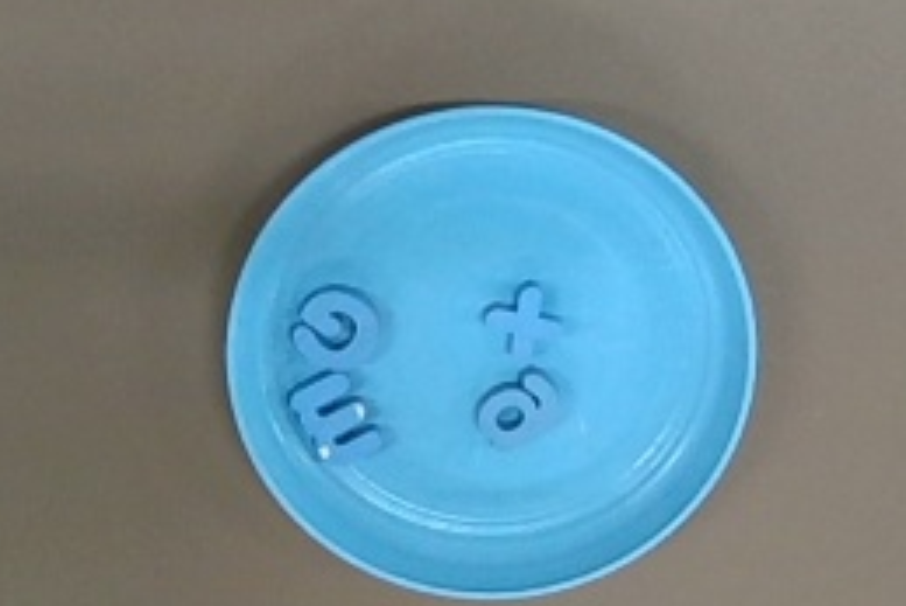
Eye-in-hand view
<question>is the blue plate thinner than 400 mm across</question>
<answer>yep</answer>
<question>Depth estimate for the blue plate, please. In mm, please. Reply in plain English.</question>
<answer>From where the picture was taken, the blue plate is about 519 mm away.</answer>
